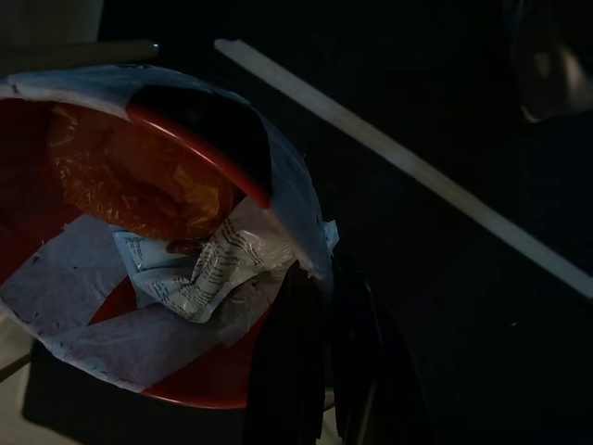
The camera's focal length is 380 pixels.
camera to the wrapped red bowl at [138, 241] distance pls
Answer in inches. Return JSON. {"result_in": 5.4}
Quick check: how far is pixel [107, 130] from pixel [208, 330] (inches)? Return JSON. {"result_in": 3.1}
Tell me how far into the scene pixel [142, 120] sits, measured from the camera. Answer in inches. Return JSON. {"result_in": 2.6}
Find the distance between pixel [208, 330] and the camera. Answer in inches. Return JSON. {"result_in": 5.6}
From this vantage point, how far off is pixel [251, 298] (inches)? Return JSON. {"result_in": 5.6}
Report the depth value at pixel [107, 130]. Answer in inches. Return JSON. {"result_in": 4.7}
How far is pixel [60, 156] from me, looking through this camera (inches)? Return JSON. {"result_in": 4.9}
